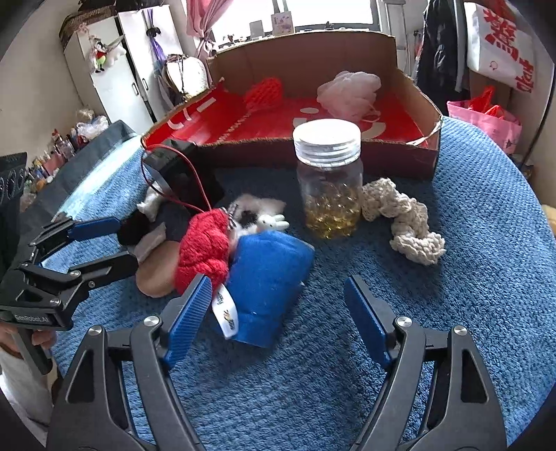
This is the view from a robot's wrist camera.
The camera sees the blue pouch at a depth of 132mm.
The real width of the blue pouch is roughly 44mm.
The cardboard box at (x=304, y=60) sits 315mm from the camera.
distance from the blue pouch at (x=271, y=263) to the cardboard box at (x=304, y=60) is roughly 380mm
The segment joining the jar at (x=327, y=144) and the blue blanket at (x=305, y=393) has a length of 136mm.
